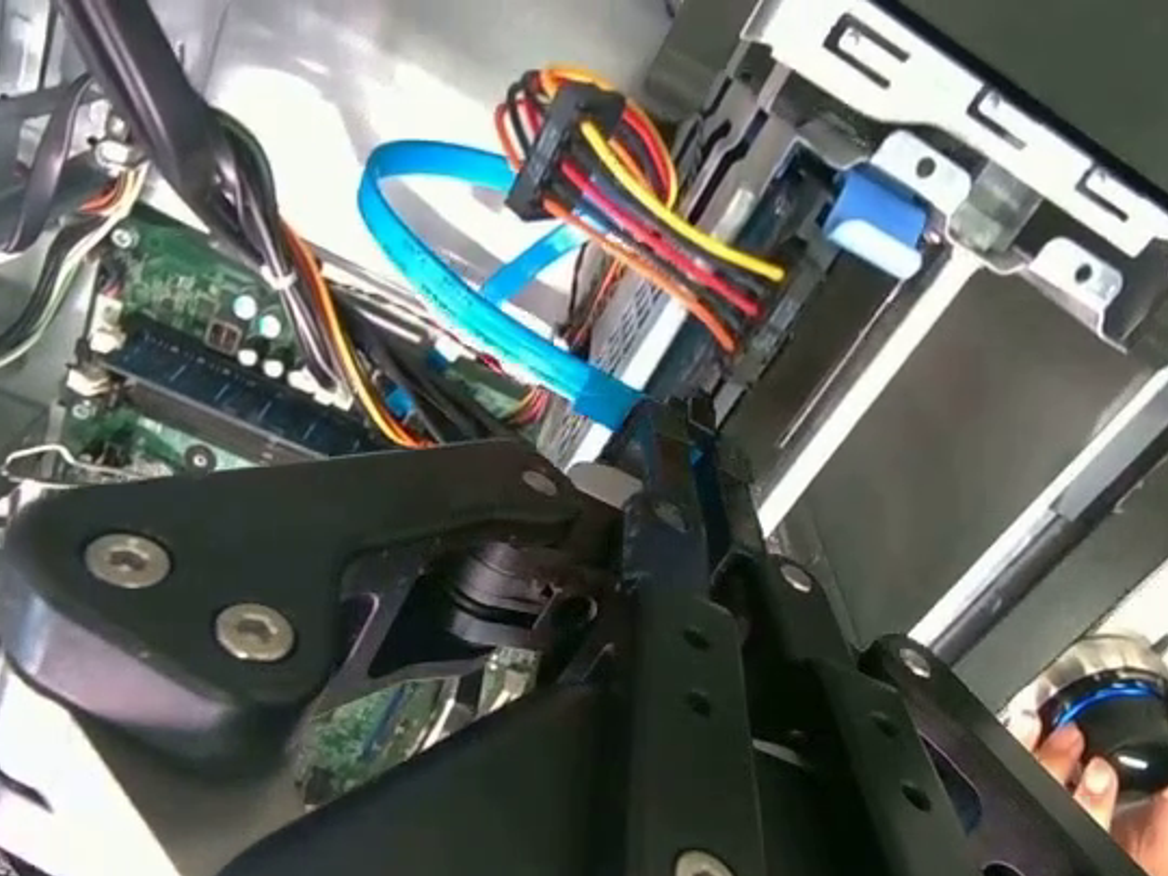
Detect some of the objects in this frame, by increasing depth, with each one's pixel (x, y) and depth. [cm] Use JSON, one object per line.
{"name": "black cable bundle", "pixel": [44, 180], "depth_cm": 21.0}
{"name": "black cable bundle", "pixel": [442, 405], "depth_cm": 26.0}
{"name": "green circuit board", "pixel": [161, 269], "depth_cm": 29.2}
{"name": "green circuit board", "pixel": [117, 438], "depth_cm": 32.4}
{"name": "green circuit board", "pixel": [340, 749], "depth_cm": 42.3}

